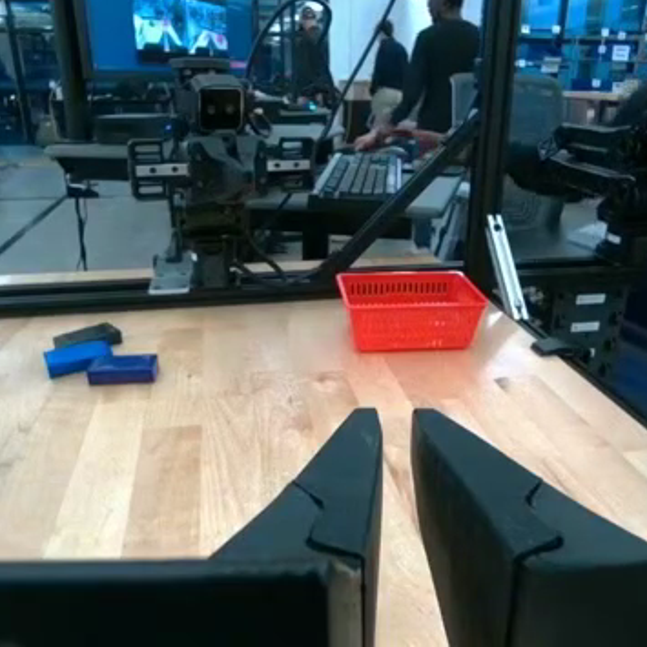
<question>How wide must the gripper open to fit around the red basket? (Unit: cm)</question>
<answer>~14.2cm</answer>
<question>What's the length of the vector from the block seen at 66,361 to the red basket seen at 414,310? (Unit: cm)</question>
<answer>~34.6cm</answer>
